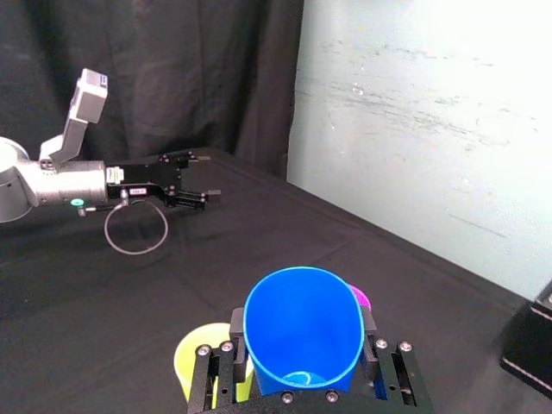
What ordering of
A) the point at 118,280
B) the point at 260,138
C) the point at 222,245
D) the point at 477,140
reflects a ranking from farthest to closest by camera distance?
the point at 260,138, the point at 477,140, the point at 222,245, the point at 118,280

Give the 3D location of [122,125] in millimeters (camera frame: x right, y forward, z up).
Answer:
(-393, 850, 219)

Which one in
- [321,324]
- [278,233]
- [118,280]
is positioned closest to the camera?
[321,324]

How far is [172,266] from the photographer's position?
1.611ft

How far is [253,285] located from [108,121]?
621 millimetres

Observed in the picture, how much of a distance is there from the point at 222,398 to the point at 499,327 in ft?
1.353

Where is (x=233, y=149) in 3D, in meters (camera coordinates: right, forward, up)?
(-0.142, 1.053, 0.195)

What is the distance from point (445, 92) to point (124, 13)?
71.6cm

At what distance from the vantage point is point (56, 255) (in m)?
0.501

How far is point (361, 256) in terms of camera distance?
1.760 feet

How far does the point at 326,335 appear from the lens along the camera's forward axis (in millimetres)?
184

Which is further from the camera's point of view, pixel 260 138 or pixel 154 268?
pixel 260 138

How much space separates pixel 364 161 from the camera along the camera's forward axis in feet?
3.054

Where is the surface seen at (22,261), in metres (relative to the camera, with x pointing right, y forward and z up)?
(-0.370, 0.485, -0.071)

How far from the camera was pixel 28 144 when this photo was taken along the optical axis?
74.5 centimetres

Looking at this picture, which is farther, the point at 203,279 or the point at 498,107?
the point at 498,107

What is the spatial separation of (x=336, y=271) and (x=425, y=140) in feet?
1.486

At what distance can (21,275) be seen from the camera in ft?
1.504

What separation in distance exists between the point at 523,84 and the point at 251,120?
2.199 feet

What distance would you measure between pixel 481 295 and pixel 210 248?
39.7 cm

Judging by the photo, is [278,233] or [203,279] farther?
[278,233]

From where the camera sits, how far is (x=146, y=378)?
33.3cm

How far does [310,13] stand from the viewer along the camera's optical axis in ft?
3.084
